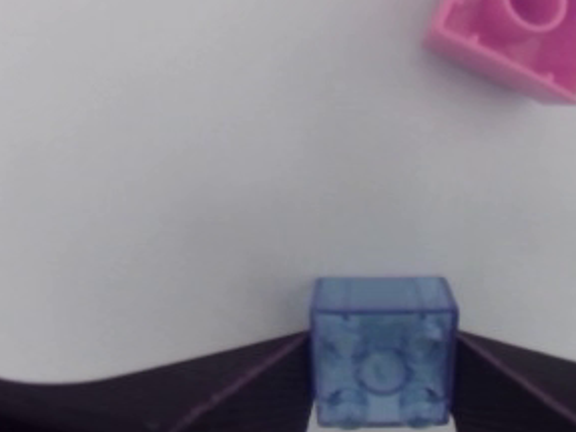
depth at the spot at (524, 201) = 9.7 cm
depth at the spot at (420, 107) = 9.6 cm
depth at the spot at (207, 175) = 10.8 cm
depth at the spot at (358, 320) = 8.9 cm
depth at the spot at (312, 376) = 9.4 cm
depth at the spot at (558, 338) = 10.2 cm
